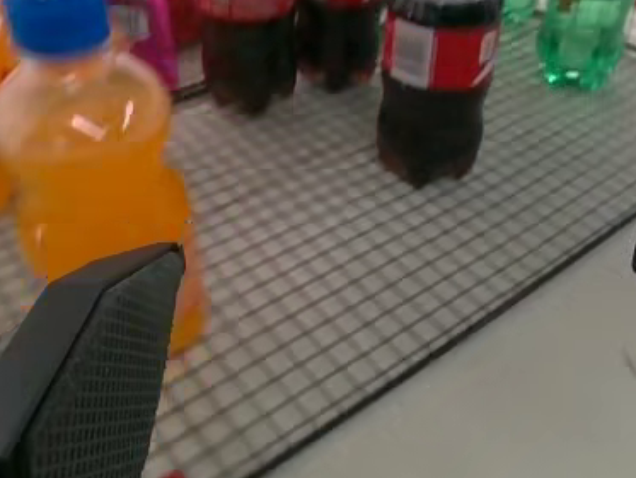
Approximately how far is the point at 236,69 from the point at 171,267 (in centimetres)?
32.1

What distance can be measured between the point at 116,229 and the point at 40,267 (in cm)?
3.0

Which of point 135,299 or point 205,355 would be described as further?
point 205,355

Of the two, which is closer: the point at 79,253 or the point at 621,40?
the point at 79,253

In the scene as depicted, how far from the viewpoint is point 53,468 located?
66 millimetres

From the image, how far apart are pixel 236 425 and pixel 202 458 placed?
0.059ft

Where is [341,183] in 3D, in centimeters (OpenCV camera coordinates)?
(1.4, -3.2, 38.9)

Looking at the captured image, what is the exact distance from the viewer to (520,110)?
1.466 feet

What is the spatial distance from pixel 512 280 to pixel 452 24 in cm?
12.8

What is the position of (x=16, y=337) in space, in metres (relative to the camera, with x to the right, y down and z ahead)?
(-0.032, 0.010, 0.074)

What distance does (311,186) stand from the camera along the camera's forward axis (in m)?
0.387

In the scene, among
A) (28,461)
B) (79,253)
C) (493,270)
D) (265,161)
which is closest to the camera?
(28,461)

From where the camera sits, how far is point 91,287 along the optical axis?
81 mm

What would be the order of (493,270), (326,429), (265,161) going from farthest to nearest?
(265,161)
(493,270)
(326,429)

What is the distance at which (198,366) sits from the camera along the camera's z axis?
29.5 centimetres

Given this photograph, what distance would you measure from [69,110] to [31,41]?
0.078 ft

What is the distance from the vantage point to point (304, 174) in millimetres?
395

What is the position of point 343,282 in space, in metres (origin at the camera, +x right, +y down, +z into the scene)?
(0.012, 0.021, 0.331)

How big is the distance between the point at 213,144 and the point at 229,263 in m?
0.106

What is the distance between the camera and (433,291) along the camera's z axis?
325mm

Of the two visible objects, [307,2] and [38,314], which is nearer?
[38,314]

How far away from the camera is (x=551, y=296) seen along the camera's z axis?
0.321 metres

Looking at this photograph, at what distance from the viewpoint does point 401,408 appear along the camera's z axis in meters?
0.276
